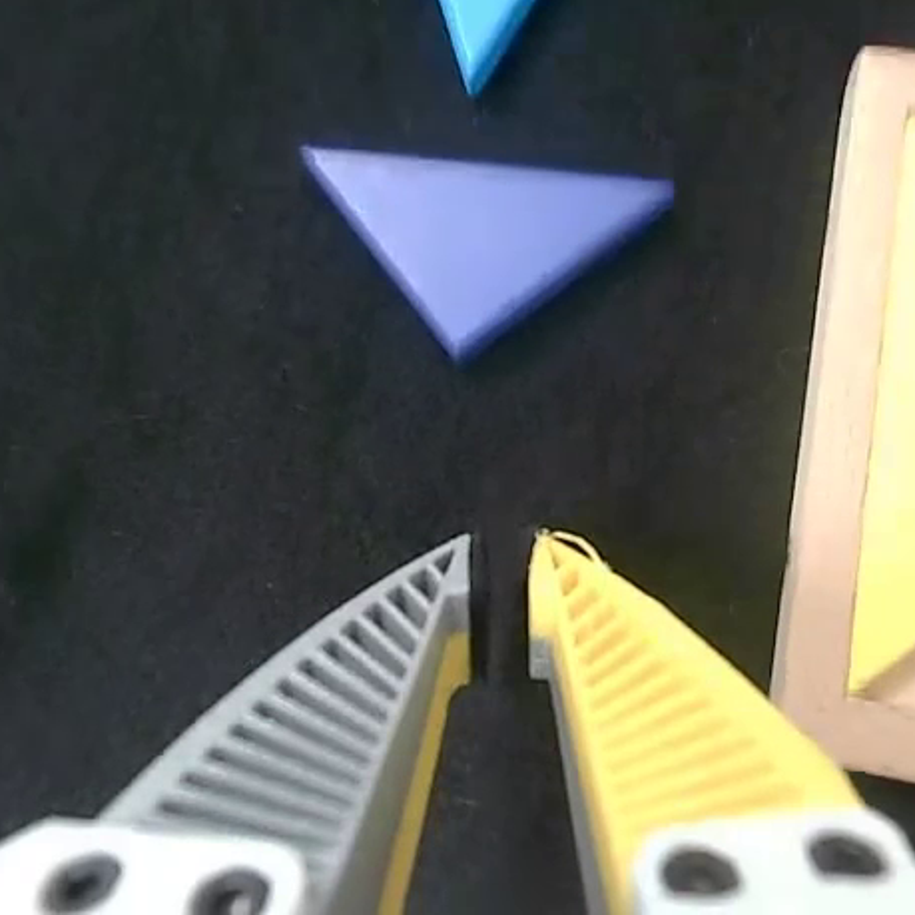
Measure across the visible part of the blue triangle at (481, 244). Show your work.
True size ~ 3.3 cm
Edges: (471, 353), (489, 164)
Size in the image = sqrt((489 - 471)**2 + (353 - 164)**2) = 190 px
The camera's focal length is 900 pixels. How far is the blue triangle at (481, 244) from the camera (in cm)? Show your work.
Distance from the camera = focal length * true size / size in the image = 900 * 3.3 / 190 = 15.6 cm
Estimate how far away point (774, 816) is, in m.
0.078
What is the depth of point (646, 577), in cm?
15.0
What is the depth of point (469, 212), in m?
0.154
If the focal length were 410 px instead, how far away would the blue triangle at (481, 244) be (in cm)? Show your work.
Distance from the camera = focal length * true size / size in the image = 410 * 3.3 / 190 = 7.1 cm
